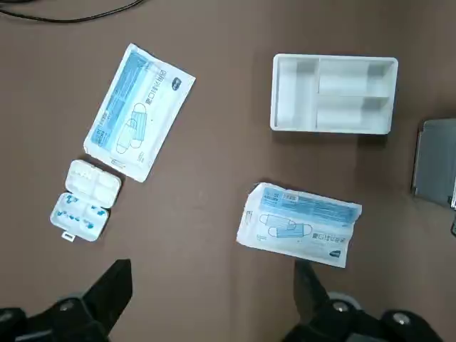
Is it a mistake to try to cover the blue-white printed pack at 147,92 with a cloth cut exactly to the outline of the lid at 97,187? yes
If someone assumed the blue-white printed pack at 147,92 was exactly as large as the lid at 97,187, would they underestimate or overestimate the size of the blue-white printed pack at 147,92? underestimate
